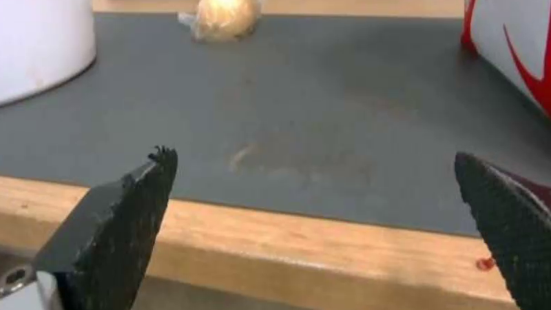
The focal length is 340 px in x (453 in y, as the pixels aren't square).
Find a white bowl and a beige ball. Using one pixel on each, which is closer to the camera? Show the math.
White bowl: pixel (26, 18), depth ≈ 29.0 cm
Beige ball: pixel (228, 6), depth ≈ 42.5 cm
Depths: 29.0 < 42.5
Closer to the camera: white bowl
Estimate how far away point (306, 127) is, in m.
0.264
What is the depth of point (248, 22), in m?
0.448
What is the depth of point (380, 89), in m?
0.311
